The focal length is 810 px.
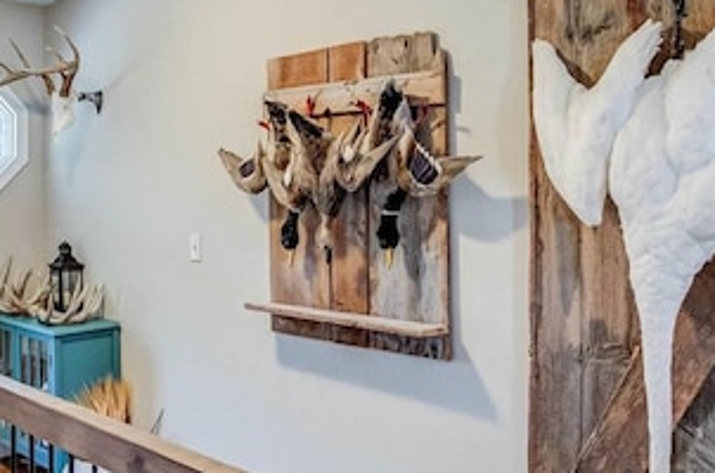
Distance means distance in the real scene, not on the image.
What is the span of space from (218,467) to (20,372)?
2.76 meters

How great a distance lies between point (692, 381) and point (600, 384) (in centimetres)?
22

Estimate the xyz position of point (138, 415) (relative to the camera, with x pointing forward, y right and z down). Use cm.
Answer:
(356, -99, 81)

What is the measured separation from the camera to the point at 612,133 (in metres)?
1.94

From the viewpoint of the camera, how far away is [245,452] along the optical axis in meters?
3.08

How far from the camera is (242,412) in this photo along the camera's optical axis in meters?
3.09

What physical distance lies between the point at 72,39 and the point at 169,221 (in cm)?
125

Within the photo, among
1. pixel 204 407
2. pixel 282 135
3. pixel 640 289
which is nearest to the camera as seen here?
pixel 640 289

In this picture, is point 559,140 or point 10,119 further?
point 10,119

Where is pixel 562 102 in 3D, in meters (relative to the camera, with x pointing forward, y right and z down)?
(2.06, 0.49, -0.32)

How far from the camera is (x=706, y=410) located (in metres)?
1.96

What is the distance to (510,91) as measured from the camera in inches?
91.1

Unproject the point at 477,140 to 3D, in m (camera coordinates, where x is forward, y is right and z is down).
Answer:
(2.39, 0.33, -0.27)

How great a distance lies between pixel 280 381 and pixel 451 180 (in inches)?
40.6

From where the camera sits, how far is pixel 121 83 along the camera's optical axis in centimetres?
365

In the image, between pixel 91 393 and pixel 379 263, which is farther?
pixel 91 393

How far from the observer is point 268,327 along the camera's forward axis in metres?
2.98

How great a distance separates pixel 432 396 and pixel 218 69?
1.55m

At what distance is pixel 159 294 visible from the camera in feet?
11.4

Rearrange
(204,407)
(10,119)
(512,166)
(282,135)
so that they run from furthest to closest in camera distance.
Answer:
1. (10,119)
2. (204,407)
3. (282,135)
4. (512,166)

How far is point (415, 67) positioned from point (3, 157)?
255 centimetres

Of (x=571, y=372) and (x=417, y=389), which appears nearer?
(x=571, y=372)

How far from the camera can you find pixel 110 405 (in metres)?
3.41
